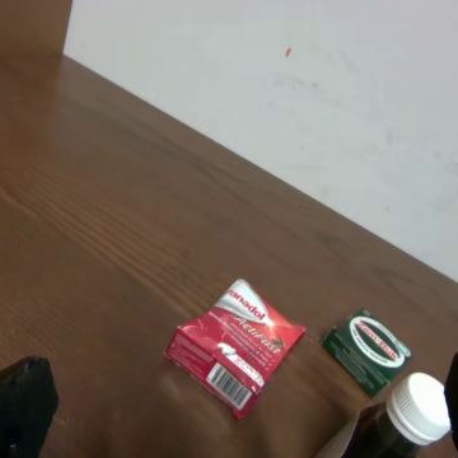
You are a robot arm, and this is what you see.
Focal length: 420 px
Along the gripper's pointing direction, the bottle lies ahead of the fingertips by 72 millimeters.
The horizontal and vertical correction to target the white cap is 88 millimeters right and 94 millimeters down.
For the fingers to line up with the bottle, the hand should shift 78 millimeters right.
